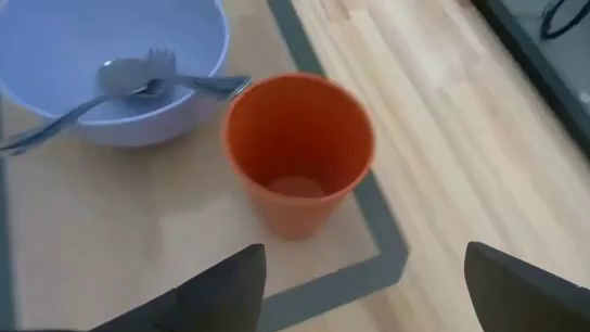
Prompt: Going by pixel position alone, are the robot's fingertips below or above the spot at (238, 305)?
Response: The robot's fingertips appear above the spot at (238, 305) in the frame.

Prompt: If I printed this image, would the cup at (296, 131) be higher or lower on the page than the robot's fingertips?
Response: The cup at (296, 131) is higher in the image.

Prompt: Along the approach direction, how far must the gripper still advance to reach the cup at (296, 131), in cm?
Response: I'd say 14.4 centimetres.

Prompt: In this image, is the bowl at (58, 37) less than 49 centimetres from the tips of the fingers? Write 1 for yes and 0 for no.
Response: 1

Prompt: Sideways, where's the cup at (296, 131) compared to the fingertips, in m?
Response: 0.037 metres to the left.

